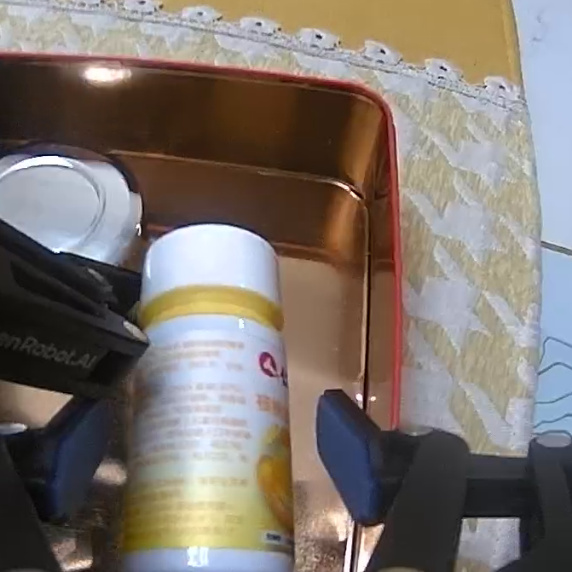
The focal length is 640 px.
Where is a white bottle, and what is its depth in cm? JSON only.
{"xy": [207, 502], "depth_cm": 12.9}
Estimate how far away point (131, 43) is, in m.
0.336
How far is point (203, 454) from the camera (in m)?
0.136
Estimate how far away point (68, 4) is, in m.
0.360
